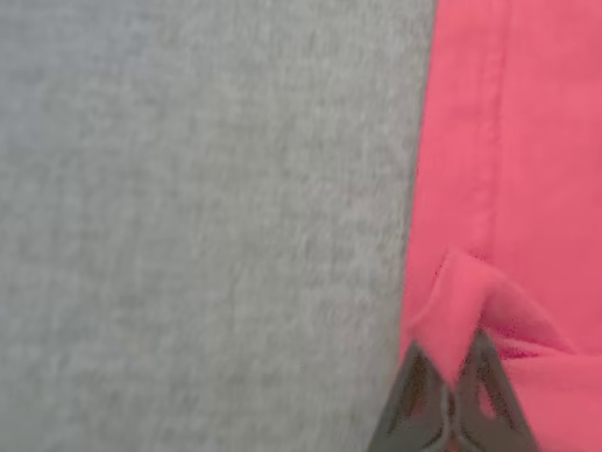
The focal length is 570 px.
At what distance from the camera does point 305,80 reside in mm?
125

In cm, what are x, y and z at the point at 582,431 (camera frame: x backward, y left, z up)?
(-9.2, -5.0, -3.7)

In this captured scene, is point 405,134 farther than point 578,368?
Yes

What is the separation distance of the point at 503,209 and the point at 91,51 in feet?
0.280

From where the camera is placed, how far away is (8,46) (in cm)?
12.4

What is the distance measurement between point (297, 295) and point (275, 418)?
0.023 m

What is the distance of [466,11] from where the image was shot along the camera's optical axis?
13.2 centimetres

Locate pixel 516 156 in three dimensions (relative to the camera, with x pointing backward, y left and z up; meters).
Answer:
(-0.118, -0.046, 0.016)

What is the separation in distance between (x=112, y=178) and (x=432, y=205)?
59mm

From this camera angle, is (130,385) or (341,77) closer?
(130,385)

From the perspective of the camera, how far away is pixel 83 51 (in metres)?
0.125

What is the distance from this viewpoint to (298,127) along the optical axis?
12.2 cm

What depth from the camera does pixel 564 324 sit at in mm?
107

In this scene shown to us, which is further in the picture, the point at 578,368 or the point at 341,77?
the point at 341,77

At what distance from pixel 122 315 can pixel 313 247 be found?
3.5cm

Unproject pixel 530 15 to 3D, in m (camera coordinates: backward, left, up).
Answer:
(-0.132, -0.053, 0.050)

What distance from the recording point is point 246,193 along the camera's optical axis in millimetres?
116

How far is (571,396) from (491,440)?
34mm

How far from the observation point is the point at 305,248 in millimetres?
113

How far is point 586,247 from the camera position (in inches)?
4.43
